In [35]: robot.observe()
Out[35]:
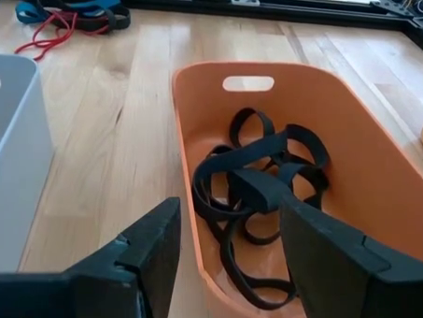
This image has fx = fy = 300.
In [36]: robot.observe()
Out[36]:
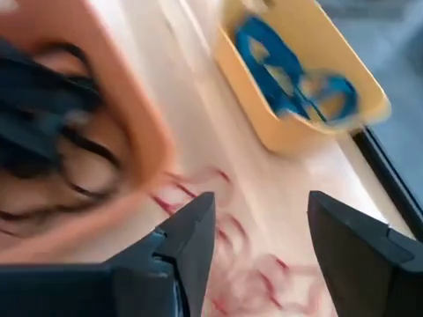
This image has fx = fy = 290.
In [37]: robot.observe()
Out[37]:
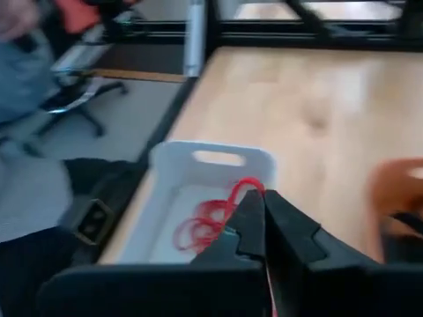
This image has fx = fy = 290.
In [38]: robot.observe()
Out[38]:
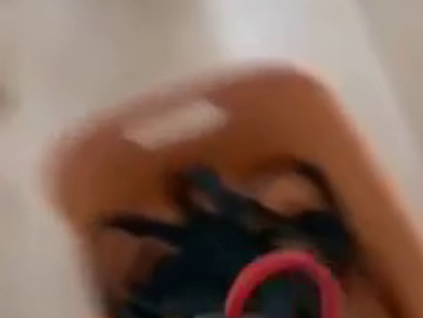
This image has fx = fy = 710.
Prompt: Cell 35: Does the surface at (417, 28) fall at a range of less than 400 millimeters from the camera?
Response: nope

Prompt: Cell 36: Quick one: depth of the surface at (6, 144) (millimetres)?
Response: Somewhere near 207 millimeters.

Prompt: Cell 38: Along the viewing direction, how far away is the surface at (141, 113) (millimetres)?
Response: About 356 millimeters from the camera.

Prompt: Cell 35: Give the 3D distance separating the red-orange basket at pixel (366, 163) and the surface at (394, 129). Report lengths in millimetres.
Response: ~164 millimeters

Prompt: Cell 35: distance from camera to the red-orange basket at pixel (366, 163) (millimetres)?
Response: The red-orange basket at pixel (366, 163) sits about 231 millimeters away.

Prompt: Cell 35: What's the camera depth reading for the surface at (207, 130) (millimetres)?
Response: 295 millimeters from the camera.

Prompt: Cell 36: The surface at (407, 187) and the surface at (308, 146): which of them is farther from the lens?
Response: It's the surface at (407, 187).

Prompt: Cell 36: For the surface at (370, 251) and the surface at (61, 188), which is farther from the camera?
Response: Probably the surface at (61, 188).

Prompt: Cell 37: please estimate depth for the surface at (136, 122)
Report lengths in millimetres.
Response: It's about 1705 millimeters away.

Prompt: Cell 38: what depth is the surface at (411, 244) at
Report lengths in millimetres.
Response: That's 308 millimeters.

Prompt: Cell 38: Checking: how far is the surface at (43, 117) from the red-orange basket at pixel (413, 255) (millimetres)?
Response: It's about 261 millimeters.

